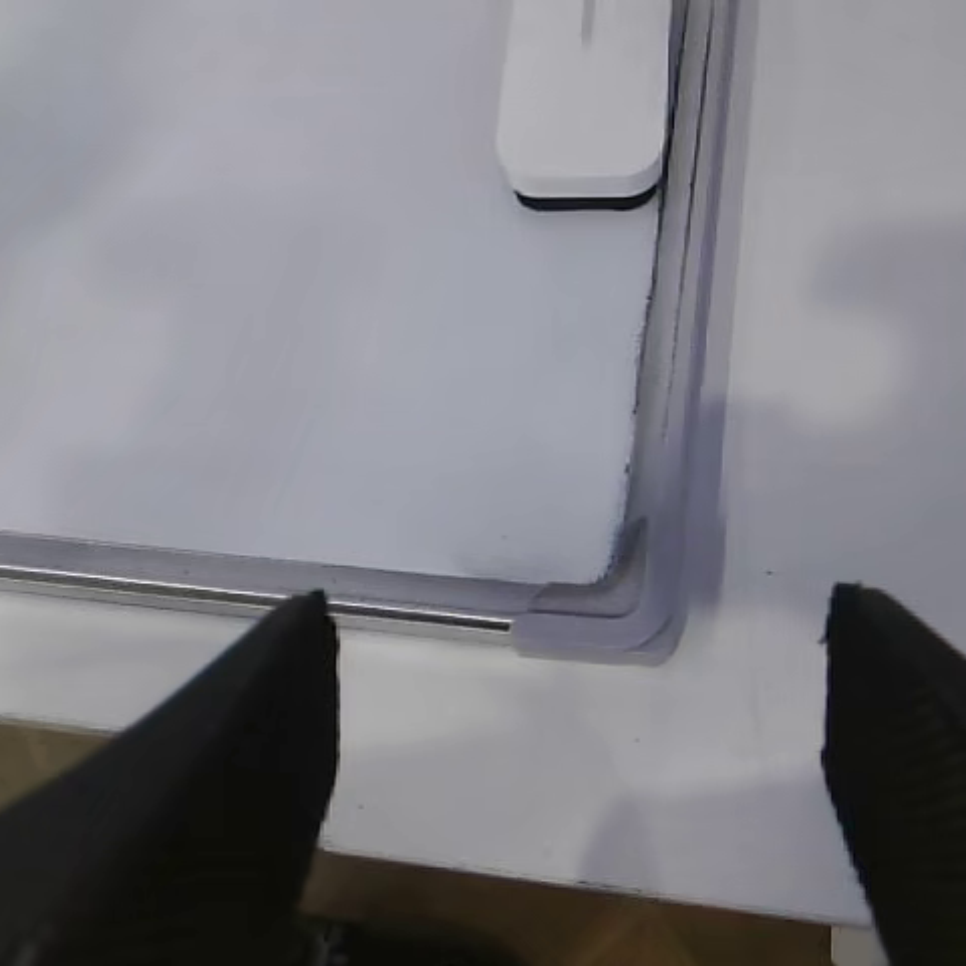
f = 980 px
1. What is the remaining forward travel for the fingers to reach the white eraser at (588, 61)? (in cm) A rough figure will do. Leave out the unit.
30
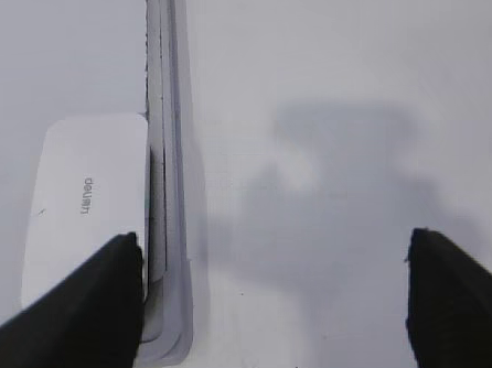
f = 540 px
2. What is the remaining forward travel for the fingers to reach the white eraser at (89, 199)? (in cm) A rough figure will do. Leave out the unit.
17
